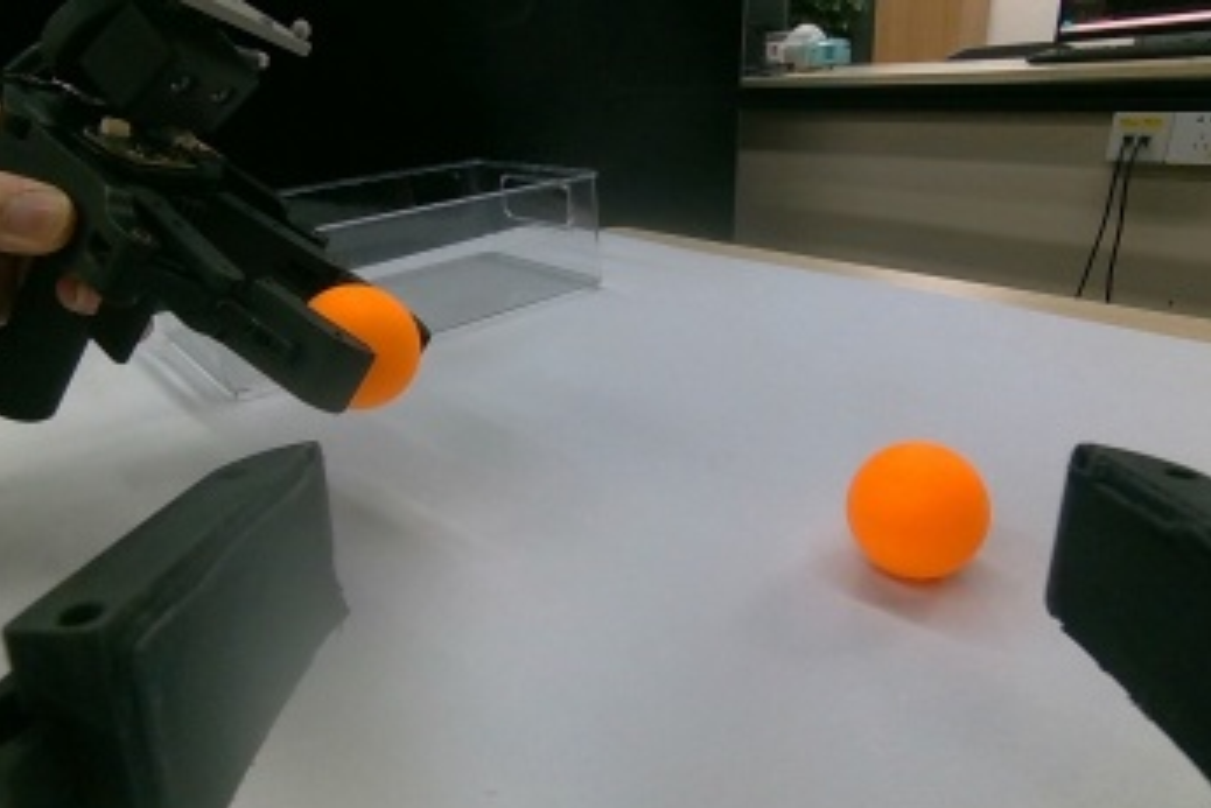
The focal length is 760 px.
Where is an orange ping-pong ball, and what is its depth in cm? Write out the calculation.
Location: (918, 508)
Opposite edges: (848, 510), (988, 510)
Span in the image = 988 - 848 = 140 px
True span ≈ 3.7 cm
Depth = focal length · true span / span in the image = 760 · 3.7 / 140 = 20.1 cm
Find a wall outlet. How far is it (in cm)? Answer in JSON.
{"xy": [1135, 124], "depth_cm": 121.4}
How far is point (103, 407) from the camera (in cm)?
40.2
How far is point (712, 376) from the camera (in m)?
0.377
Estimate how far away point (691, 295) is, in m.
0.495
